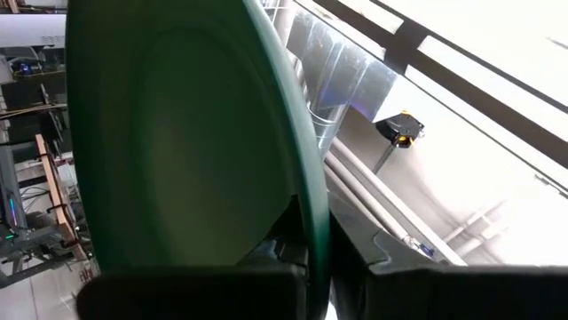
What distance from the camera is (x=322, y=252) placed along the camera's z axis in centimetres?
7.3

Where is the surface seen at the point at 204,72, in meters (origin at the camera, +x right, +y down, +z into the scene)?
(-0.035, -0.039, 0.129)

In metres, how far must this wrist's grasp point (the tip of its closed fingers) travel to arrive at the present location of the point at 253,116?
0.043

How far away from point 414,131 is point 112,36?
6.926 feet

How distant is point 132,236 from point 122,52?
0.376ft

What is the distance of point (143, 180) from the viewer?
18.4cm

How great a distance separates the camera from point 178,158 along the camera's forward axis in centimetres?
15.9

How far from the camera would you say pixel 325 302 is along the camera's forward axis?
7.5 centimetres

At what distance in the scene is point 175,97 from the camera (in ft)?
0.485

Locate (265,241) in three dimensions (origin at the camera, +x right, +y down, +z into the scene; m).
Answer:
(-0.004, 0.020, 0.068)

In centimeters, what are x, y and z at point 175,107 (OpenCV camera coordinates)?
(-5.7, -2.7, 15.0)

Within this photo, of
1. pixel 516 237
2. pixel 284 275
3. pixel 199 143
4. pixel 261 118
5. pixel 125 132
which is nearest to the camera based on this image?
pixel 284 275

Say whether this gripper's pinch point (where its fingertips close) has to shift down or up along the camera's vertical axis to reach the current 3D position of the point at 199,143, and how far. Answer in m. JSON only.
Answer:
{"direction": "up", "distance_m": 0.026}

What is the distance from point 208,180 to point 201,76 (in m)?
0.051

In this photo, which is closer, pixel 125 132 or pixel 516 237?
pixel 125 132

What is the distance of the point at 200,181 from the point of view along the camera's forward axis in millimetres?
151

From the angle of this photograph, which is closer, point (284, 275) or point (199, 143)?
point (284, 275)

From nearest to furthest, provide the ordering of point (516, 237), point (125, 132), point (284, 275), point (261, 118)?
1. point (284, 275)
2. point (261, 118)
3. point (125, 132)
4. point (516, 237)

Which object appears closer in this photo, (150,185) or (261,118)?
(261,118)

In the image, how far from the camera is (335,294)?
77 millimetres

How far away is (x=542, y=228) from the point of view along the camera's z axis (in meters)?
1.722

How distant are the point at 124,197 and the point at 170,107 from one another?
79 mm

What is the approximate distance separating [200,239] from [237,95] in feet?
0.281

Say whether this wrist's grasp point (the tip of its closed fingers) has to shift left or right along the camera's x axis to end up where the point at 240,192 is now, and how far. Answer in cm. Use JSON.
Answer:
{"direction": "left", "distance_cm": 3.1}

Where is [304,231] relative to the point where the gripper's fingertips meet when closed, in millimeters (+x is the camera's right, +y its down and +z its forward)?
(-5, 0, -37)

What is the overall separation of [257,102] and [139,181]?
11.5 centimetres

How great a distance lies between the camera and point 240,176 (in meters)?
0.130
